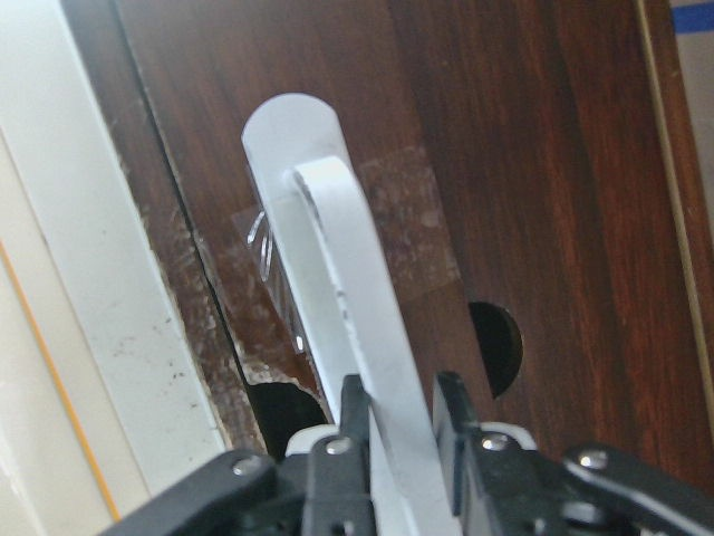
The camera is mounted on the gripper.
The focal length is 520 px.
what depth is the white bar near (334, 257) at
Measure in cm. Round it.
Close to 14cm.
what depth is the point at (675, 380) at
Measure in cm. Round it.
Close to 22cm.
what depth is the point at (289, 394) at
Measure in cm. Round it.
Close to 17cm.
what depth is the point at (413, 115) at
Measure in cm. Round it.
Close to 18cm.
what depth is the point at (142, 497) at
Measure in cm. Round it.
Close to 17cm.
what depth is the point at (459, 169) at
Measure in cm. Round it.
Close to 18cm.
